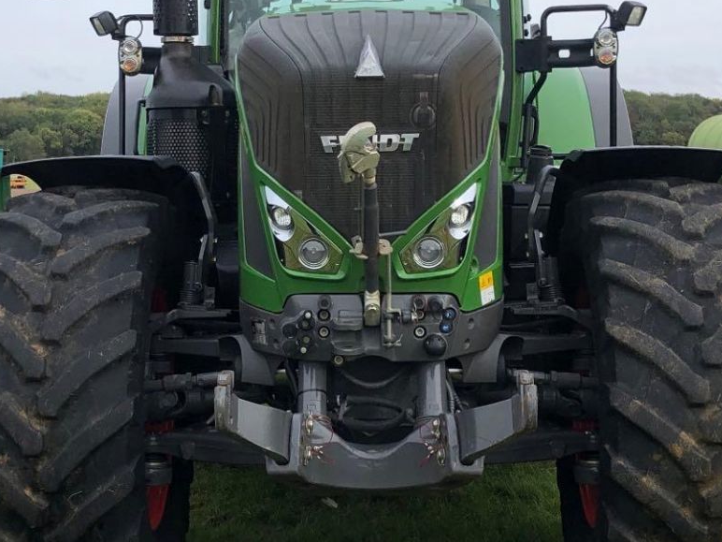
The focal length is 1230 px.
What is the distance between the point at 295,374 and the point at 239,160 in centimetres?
81

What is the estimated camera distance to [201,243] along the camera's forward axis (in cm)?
478

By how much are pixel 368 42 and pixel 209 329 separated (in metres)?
1.38

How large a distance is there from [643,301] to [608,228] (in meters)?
0.33

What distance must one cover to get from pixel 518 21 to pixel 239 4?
1.19 meters

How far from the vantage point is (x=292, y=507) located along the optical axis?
5579mm

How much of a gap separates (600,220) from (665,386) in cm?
65

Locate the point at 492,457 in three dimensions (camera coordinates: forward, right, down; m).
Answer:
(3.96, 0.42, 0.60)

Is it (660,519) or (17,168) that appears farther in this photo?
(17,168)

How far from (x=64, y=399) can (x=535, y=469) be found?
3.19 metres

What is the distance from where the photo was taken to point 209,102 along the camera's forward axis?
4769 millimetres

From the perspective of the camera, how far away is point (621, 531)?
150 inches

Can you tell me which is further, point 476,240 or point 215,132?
point 215,132

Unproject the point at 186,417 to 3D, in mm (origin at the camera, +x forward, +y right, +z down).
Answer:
(4402, -631, 526)

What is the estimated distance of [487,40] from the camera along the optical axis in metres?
4.05

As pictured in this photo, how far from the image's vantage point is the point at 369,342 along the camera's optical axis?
3.92 metres

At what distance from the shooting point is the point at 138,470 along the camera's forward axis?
3957 mm

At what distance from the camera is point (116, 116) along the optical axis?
641 cm

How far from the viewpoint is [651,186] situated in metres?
4.42

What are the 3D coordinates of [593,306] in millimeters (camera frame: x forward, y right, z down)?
(4103, 768, 117)
